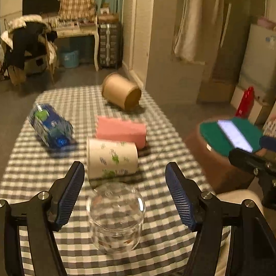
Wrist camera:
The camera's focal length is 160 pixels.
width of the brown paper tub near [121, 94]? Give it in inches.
3.3in
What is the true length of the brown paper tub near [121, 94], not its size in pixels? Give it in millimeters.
123mm
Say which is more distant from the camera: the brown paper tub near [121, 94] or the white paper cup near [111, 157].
the brown paper tub
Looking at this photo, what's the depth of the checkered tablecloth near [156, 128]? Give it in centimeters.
39.1cm
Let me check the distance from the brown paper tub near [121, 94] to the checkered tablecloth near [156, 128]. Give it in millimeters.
128mm
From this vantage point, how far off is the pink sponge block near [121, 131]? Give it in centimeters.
29.8cm
